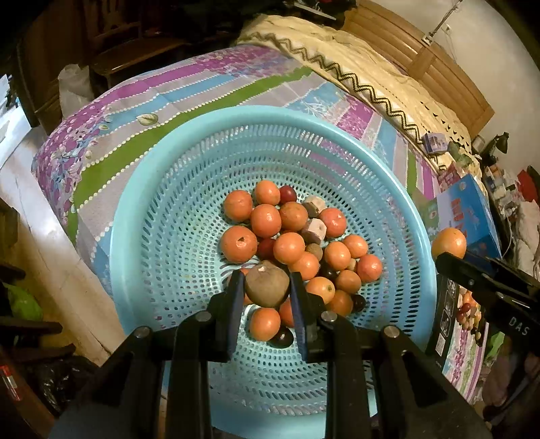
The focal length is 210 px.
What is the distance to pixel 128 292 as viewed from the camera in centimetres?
10.4

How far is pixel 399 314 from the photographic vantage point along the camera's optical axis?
0.208 m

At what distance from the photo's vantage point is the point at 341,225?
282 millimetres

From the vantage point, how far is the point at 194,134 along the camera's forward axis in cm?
17.8

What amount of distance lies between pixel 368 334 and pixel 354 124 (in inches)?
22.43

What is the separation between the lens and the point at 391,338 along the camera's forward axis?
6.0 cm

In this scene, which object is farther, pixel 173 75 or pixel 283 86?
pixel 283 86

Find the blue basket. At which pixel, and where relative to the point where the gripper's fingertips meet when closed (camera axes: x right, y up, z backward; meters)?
[141,216], offset (-0.095, 0.041, -0.003)

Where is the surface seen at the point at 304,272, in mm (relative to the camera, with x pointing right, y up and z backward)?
(41, -54, -237)

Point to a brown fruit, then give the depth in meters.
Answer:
(266, 284), 0.107 meters

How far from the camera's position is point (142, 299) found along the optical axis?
0.372ft

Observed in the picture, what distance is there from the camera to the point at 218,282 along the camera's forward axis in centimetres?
22.8

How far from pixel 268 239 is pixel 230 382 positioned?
0.165m

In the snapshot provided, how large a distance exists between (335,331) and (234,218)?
0.197m

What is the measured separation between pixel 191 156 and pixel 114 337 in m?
0.225

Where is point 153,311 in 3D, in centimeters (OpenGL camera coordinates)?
(-8.2, -6.1, -12.1)

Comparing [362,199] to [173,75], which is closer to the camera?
[362,199]

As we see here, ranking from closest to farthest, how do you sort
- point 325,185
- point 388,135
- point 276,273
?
point 276,273
point 325,185
point 388,135

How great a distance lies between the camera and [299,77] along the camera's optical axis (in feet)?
1.666
